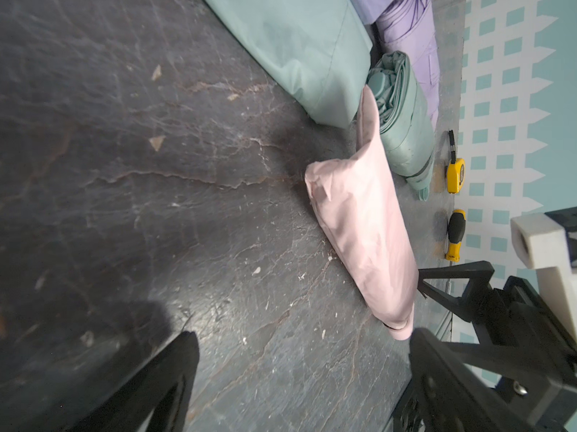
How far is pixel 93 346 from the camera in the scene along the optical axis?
86mm

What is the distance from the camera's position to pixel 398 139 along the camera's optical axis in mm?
195

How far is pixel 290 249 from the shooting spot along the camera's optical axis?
0.502 feet

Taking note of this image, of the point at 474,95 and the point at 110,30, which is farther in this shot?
the point at 474,95

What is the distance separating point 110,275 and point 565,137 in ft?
2.447

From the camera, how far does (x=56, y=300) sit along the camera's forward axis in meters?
0.079

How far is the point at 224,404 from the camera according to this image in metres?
0.126

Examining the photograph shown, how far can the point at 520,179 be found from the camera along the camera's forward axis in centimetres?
50.9

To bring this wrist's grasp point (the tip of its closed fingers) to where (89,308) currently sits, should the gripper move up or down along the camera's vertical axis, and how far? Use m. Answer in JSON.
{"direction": "up", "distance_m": 0.019}

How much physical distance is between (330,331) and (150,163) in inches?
6.65

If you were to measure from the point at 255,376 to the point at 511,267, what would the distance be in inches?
25.82

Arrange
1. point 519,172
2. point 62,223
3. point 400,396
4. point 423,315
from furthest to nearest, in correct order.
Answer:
point 519,172, point 423,315, point 400,396, point 62,223

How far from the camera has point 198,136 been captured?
0.106 metres

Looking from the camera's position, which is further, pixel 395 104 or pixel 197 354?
pixel 395 104

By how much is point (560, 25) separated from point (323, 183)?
719 millimetres

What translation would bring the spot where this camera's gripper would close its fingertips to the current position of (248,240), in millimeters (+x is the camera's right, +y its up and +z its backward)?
(-26, 36, -33)

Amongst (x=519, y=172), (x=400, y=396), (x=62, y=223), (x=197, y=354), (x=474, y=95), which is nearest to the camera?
(x=62, y=223)

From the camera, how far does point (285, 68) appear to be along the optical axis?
5.00 inches

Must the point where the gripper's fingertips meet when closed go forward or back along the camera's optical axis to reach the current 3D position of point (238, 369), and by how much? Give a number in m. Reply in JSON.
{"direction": "forward", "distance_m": 0.035}

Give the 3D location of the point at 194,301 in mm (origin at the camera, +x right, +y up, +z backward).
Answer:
(-41, -36, -111)

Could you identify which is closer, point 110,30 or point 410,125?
point 110,30

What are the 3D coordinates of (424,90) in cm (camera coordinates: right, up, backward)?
(14.0, 12.1, -23.8)

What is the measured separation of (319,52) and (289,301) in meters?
0.145

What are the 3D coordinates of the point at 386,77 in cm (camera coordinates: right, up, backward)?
(7.9, 10.4, -18.8)

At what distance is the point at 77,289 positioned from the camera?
3.23 inches

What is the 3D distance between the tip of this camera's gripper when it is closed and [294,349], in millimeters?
75

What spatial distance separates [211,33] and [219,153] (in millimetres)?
48
